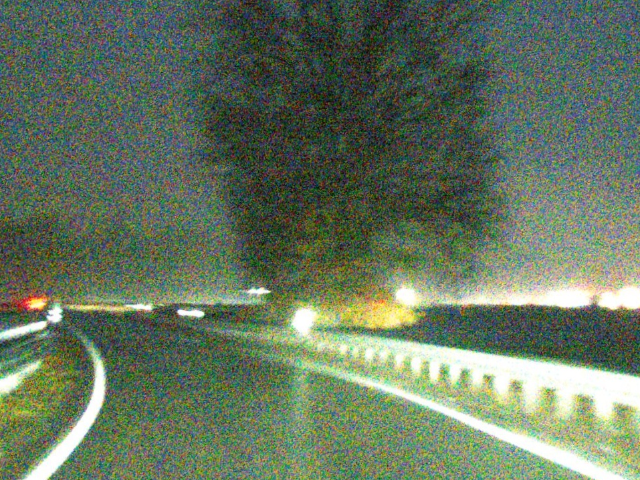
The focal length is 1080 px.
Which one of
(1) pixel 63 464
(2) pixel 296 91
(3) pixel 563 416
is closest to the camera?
(1) pixel 63 464

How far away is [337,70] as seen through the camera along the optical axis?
106ft

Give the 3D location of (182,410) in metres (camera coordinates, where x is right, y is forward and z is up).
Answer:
(-1.94, 15.29, -2.30)

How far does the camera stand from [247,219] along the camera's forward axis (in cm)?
5069

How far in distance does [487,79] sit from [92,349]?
46.9 ft

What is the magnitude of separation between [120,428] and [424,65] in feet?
96.5

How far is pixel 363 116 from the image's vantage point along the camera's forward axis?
120ft

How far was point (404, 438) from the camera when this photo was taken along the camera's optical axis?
11980 mm

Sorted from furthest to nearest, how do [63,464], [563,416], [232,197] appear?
[232,197] > [563,416] > [63,464]

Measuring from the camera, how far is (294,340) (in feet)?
114

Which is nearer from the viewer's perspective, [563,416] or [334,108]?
[563,416]

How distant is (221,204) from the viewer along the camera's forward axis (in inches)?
1979

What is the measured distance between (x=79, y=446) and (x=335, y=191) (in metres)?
23.8

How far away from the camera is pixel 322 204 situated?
35203mm

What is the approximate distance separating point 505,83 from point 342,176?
5.75 meters

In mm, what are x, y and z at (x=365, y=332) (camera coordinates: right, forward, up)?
(1446, 34084, -2788)

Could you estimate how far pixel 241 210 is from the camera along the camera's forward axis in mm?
50097

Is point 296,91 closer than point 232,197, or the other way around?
point 296,91

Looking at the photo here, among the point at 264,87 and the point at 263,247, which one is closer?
the point at 264,87

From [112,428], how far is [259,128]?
25144mm

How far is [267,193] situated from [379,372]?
23.1 metres

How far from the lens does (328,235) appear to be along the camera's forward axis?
35.3 m

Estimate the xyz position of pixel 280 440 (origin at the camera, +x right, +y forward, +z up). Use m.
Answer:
(-0.43, 11.96, -2.12)
